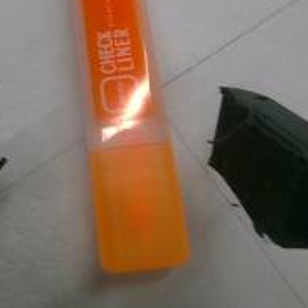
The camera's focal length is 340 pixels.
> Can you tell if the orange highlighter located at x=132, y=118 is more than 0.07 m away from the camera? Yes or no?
yes
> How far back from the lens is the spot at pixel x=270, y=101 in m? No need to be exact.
About 0.09 m.
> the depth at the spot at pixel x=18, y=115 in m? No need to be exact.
Maybe 0.11 m.
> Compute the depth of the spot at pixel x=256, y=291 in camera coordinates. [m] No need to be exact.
I'd estimate 0.12 m.
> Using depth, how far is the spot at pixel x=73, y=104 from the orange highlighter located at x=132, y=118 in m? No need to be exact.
approx 0.03 m
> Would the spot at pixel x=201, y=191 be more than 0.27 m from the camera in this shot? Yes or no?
no
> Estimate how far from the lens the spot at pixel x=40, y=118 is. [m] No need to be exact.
Somewhere near 0.12 m.
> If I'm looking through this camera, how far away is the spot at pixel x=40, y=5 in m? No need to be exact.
Looks like 0.12 m.
